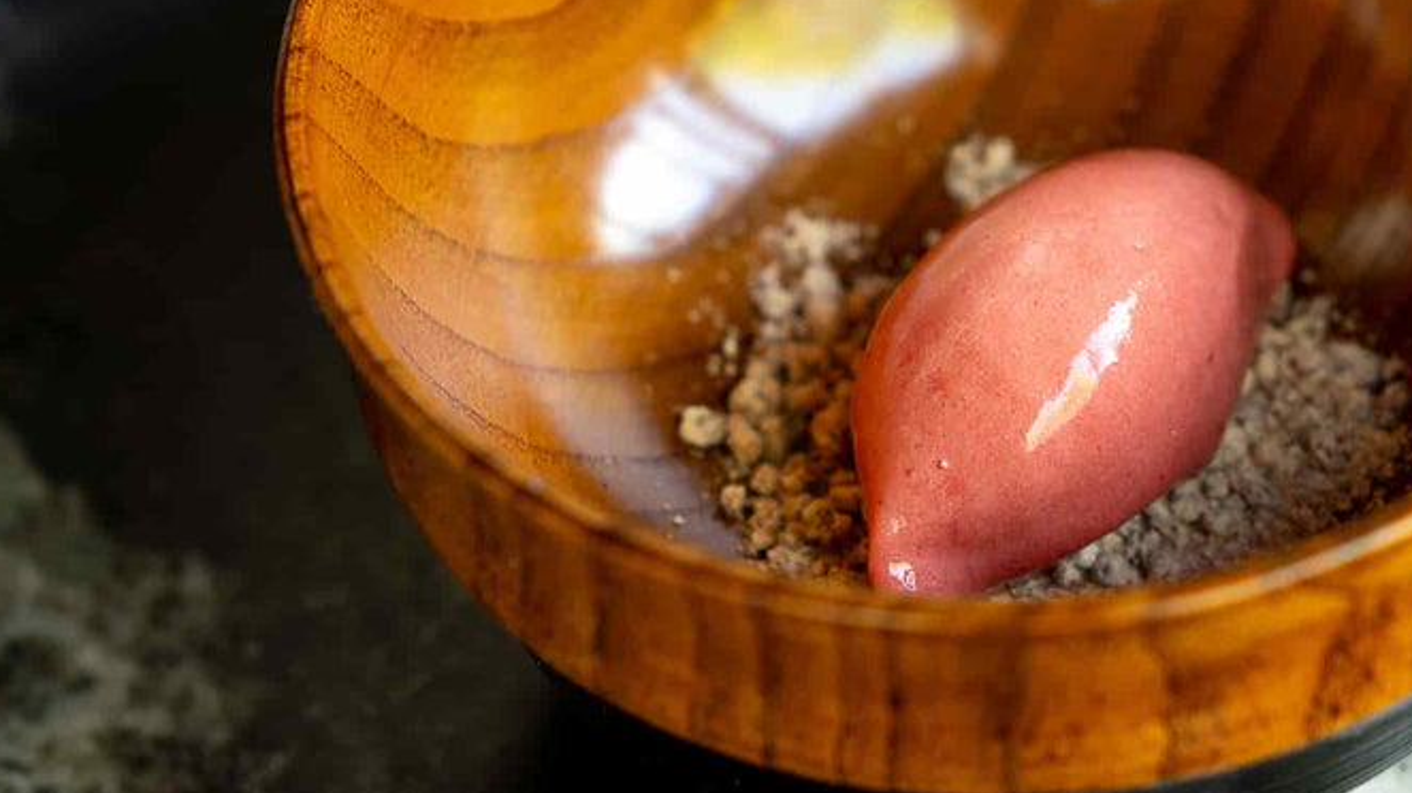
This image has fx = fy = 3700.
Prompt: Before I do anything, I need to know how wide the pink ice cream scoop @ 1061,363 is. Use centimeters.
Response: Around 2.9 centimetres, I'd say.

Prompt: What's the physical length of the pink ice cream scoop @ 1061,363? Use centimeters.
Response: I'd guess 4.6 centimetres.

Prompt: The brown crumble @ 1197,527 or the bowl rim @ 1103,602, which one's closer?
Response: Pretty sure it's the bowl rim.

